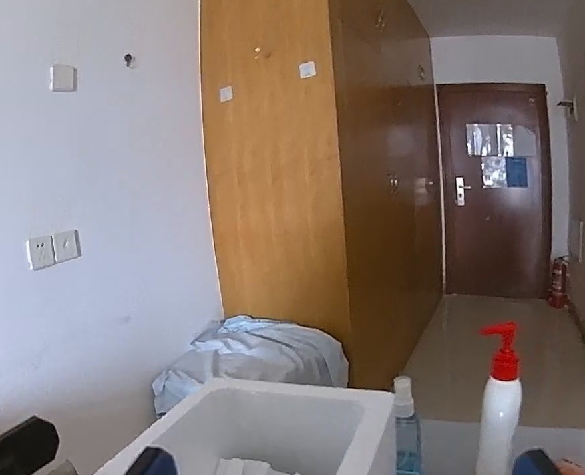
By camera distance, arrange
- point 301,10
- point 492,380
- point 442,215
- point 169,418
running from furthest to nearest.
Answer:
point 442,215
point 301,10
point 492,380
point 169,418

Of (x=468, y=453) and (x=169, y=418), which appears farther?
(x=468, y=453)

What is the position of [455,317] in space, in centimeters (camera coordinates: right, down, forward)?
(128.8, 60.5, 300.2)

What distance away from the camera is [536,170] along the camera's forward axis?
318.0 cm

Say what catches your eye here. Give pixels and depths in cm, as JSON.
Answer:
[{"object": "blue spray bottle", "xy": [407, 434], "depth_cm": 38.2}]

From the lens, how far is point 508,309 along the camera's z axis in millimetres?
3089

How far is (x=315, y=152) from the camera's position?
4.775 ft

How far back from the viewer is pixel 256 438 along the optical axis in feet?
1.106

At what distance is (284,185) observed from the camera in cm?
152.9

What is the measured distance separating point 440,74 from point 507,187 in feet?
4.083

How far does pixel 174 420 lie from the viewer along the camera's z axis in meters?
0.293

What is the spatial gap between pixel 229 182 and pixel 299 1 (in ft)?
2.576

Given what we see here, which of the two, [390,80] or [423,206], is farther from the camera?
[423,206]

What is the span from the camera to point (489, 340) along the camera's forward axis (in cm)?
247.2

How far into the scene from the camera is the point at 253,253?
1.639 meters

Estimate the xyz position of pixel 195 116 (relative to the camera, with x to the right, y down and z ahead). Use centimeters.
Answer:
(-40.4, -51.9, 162.7)

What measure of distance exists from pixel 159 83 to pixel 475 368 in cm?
218.4

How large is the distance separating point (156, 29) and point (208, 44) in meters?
0.264
